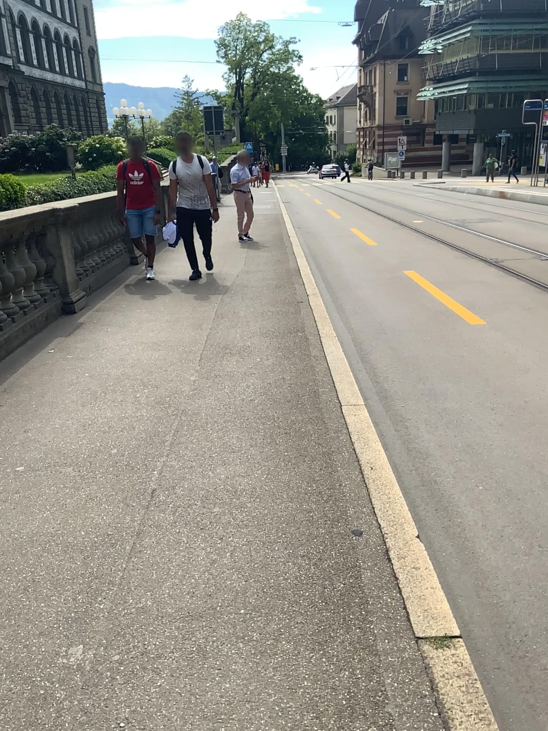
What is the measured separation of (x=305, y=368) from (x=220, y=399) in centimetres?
88

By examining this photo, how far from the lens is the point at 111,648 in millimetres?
1895

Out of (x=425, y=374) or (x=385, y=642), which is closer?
(x=385, y=642)

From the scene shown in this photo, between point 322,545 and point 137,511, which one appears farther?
point 137,511

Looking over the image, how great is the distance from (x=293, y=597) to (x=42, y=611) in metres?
0.85

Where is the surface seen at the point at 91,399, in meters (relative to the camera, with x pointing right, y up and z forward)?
(-1.15, -0.27, 3.86)

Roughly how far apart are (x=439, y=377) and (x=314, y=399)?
43.2 inches

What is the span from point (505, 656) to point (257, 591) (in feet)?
2.75

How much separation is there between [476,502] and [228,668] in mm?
1498

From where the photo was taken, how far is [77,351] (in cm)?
480

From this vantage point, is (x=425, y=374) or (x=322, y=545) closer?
(x=322, y=545)

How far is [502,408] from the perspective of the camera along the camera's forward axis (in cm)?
383

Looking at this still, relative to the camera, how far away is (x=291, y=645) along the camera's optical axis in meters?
1.89

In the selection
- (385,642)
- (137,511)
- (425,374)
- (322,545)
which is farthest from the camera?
(425,374)

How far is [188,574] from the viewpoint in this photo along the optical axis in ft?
7.32

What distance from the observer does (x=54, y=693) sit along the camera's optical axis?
5.72 ft

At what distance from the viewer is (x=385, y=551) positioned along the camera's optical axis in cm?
235

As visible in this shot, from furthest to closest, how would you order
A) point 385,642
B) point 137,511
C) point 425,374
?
point 425,374
point 137,511
point 385,642

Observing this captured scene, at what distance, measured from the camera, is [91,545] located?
2393 millimetres

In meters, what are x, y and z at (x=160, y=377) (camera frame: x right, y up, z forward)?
(-0.79, -0.14, 4.24)

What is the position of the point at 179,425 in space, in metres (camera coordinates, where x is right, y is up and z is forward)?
(-0.53, -0.39, 3.48)

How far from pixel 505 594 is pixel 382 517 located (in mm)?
552

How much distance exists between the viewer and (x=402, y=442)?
348cm
